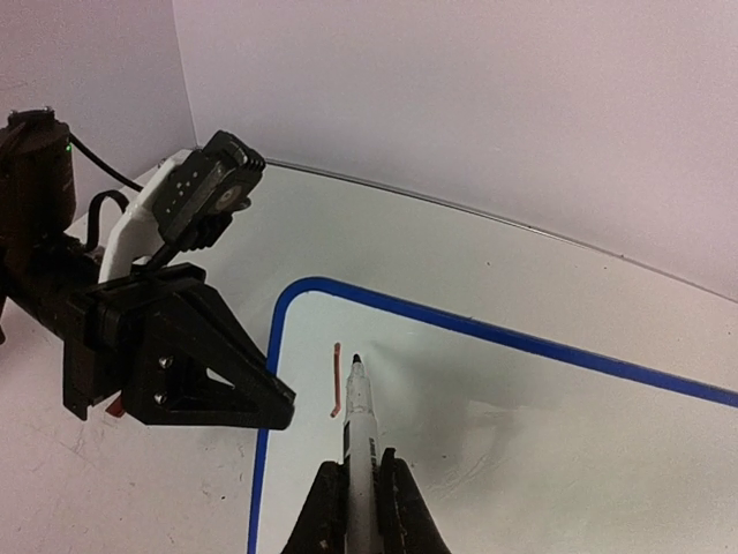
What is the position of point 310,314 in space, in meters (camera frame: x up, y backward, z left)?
(-0.016, -0.169, 0.021)

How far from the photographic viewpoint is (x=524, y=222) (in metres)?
0.56

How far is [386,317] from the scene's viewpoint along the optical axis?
0.516 ft

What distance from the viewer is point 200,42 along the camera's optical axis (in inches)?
24.63

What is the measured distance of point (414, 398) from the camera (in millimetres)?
153

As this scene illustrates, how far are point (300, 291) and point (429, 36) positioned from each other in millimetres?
449

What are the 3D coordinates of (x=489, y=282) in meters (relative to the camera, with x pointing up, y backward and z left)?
(-0.005, -0.446, -0.150)

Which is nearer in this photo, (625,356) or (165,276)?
(165,276)

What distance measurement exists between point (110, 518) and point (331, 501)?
0.30 metres

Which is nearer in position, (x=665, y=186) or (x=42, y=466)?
(x=42, y=466)

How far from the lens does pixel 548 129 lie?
460 millimetres

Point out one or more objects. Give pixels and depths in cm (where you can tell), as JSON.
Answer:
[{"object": "whiteboard", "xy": [554, 439]}, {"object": "white marker", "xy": [360, 427], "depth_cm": 10.3}]

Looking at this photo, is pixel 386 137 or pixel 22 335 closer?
pixel 22 335

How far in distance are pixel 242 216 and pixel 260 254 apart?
0.10m

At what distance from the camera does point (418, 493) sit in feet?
0.25

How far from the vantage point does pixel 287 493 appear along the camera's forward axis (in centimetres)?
19.1

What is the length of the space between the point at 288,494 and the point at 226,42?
0.71 m

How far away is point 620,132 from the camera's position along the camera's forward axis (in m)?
0.41
